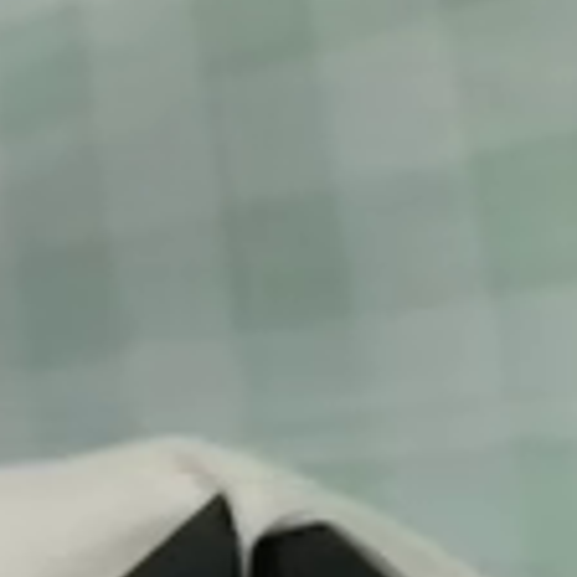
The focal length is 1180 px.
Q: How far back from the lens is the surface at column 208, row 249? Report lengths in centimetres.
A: 36.0 centimetres.
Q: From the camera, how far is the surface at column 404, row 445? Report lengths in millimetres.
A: 334 millimetres.
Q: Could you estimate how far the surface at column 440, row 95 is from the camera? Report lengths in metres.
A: 0.334 metres.
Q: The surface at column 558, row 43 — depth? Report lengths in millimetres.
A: 322 millimetres.
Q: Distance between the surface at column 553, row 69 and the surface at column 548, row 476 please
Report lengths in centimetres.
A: 10.9 centimetres.
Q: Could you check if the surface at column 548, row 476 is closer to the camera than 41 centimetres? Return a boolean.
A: True
